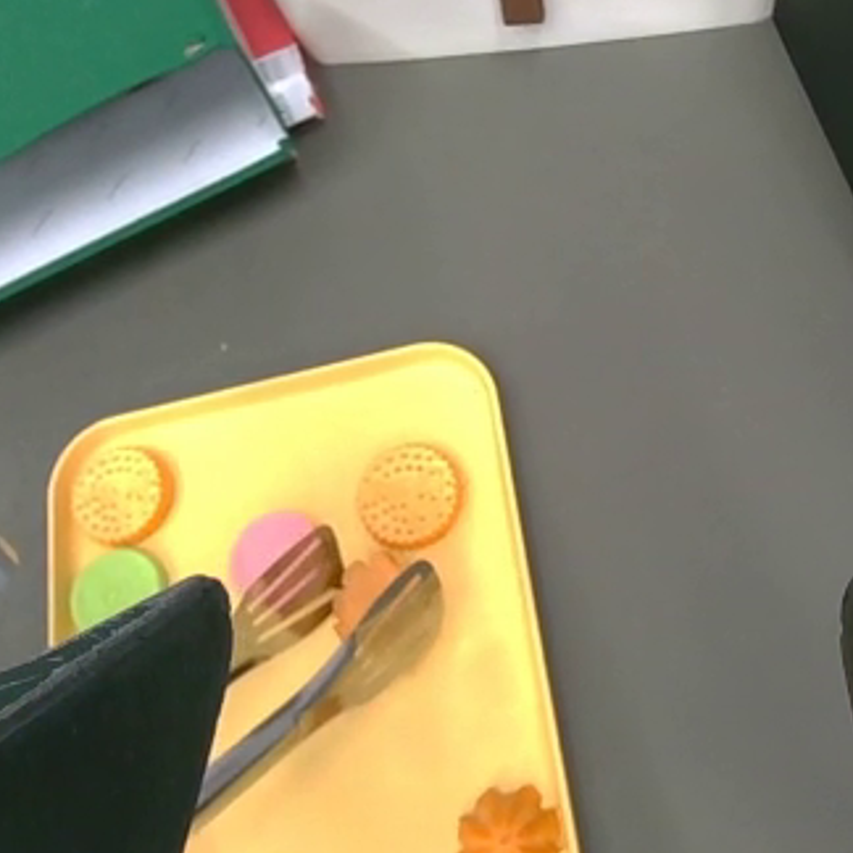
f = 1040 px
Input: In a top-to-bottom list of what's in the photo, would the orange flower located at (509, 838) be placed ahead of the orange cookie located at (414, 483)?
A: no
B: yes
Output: A: no
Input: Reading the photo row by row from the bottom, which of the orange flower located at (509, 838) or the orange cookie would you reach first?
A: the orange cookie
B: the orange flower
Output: B: the orange flower
